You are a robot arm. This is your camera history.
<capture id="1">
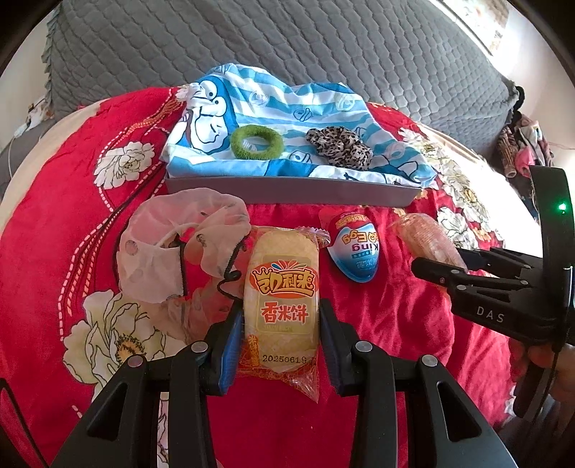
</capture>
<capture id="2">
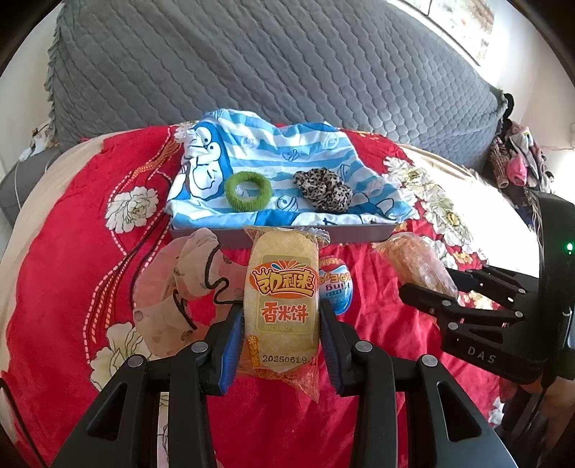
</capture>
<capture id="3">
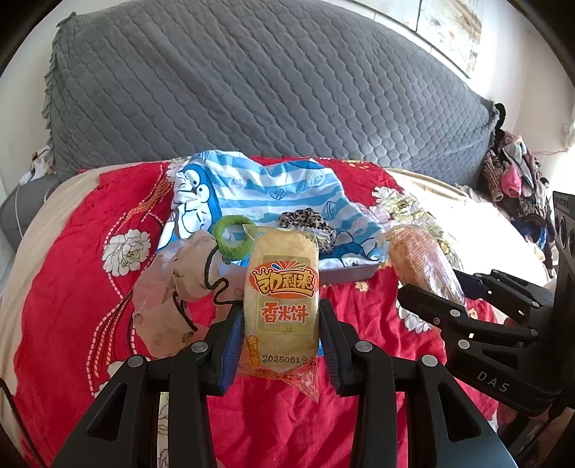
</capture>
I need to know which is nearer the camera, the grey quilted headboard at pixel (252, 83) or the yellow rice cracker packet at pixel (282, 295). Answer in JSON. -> {"value": "yellow rice cracker packet"}
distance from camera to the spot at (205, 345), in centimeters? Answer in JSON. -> {"value_cm": 7.7}
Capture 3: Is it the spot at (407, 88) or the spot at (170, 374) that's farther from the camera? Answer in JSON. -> {"value": "spot at (407, 88)"}
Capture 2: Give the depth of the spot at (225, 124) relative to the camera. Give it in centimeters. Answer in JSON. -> {"value_cm": 32.8}
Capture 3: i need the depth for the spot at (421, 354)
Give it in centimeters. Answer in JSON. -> {"value_cm": 23.5}
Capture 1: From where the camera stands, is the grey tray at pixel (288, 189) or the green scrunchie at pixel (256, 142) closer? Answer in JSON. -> {"value": "grey tray"}
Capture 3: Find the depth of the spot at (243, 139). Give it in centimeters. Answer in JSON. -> {"value_cm": 58.1}
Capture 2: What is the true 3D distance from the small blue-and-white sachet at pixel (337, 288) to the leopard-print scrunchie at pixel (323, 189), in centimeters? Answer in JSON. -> {"value_cm": 16.2}
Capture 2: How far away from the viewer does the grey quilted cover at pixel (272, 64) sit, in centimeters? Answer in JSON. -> {"value_cm": 45.9}
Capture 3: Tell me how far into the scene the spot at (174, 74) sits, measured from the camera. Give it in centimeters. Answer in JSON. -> {"value_cm": 40.2}
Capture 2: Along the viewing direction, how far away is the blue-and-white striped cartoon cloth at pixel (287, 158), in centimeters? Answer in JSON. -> {"value_cm": 40.1}
